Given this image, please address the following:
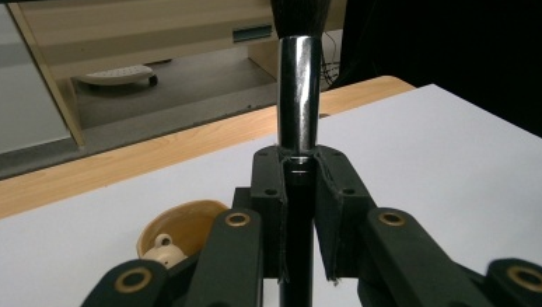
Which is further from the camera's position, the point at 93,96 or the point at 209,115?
the point at 93,96

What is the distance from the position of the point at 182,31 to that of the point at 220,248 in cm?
144.0

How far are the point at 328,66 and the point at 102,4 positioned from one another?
1339mm

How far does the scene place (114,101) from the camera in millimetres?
1667

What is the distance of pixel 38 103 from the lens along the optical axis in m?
1.167

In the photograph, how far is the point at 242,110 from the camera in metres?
1.648

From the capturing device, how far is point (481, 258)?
30.6 centimetres

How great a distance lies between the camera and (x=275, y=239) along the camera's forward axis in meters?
0.077

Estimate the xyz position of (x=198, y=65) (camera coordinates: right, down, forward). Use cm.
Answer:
(-49.4, -59.8, 205.1)

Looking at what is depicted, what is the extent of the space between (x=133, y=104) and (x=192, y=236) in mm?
1585

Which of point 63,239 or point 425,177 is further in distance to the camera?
point 425,177

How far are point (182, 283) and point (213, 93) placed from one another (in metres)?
1.779

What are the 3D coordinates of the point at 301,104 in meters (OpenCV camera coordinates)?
(0.008, -0.013, 0.084)

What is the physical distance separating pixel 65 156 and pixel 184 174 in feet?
3.986

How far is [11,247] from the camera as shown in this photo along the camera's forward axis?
29.5 cm

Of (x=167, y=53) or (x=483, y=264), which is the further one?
(x=167, y=53)

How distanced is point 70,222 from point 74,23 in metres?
1.097

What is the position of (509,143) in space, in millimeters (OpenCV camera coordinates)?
(358, -15, 459)

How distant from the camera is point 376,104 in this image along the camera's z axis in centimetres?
53.4

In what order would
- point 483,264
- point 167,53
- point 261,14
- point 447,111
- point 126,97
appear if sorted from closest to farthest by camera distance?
point 483,264 < point 447,111 < point 167,53 < point 261,14 < point 126,97

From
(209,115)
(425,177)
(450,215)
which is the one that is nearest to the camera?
(450,215)

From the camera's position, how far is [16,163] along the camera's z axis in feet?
4.050

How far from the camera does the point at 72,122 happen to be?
129.4 cm
